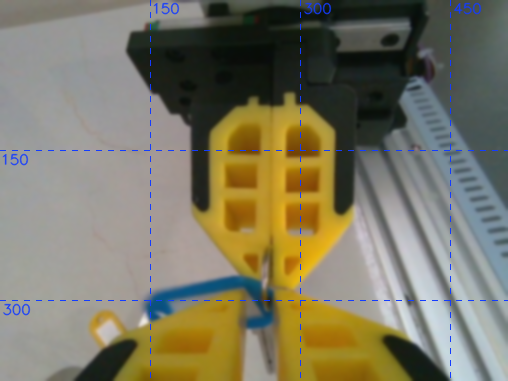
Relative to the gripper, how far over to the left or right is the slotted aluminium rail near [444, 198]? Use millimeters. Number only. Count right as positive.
180
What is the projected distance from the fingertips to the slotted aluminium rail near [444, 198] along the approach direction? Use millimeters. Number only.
196
